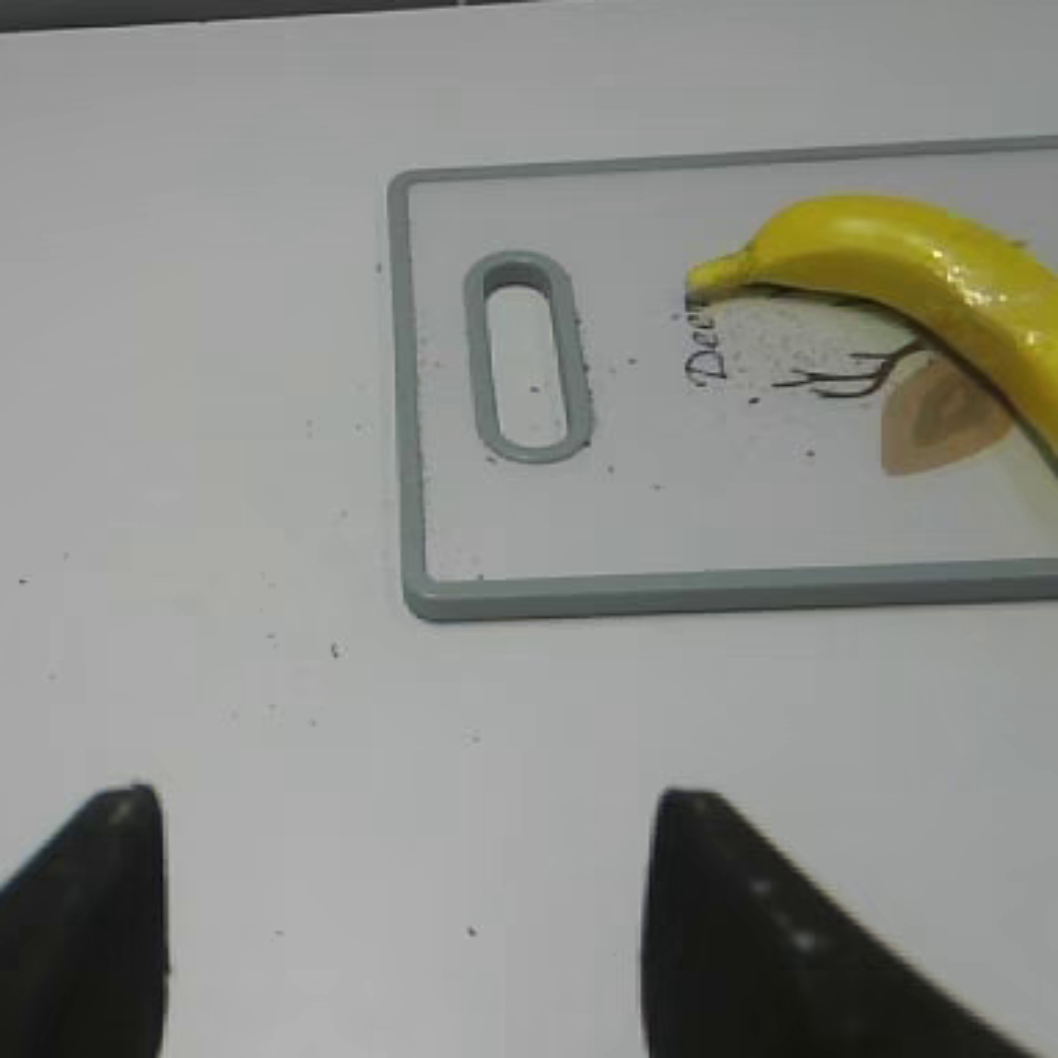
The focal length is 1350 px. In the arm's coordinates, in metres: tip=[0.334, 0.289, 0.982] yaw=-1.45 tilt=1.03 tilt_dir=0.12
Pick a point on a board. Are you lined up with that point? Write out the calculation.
Board: at (736, 501)
Spot straight below the gripper: below the picture
Error right in the picture: about 0.108 m
Error up in the picture: about 0.229 m
Picture right, in the arm's axes = (cos(yaw), sin(yaw)) = (cos(-1.45), sin(-1.45)) = (0.121, -0.993)
Picture up, in the arm's axes = (-sin(yaw), cos(yaw)) = (0.993, 0.121)
Move = error right * picture right + error up * picture up = 0.108 * (0.121, -0.993) + 0.229 * (0.993, 0.121) = (0.240, -0.080) m
Target = tip + move = (0.334, 0.289) + (0.240, -0.080) = (0.574, 0.209) m
Distance to move = sqrt(0.240^2 + (-0.080)^2) = 0.253 m
Lined up (within 0.02 m)? 0.253 >= 0.02, so no
